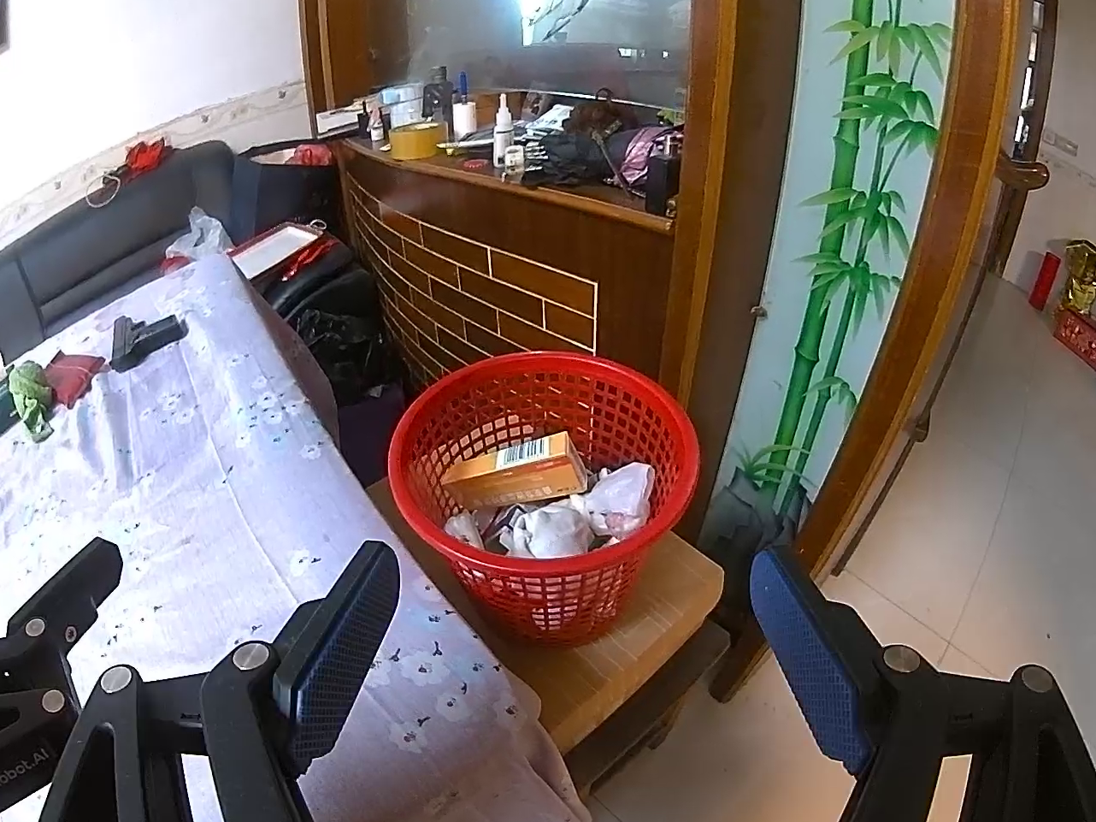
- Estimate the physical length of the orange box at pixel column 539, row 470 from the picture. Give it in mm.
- ~106 millimeters.
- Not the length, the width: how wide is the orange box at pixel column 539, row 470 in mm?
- ~44 millimeters.
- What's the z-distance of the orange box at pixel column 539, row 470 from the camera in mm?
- ~389 millimeters.
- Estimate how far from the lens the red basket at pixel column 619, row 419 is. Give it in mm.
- ~427 millimeters.
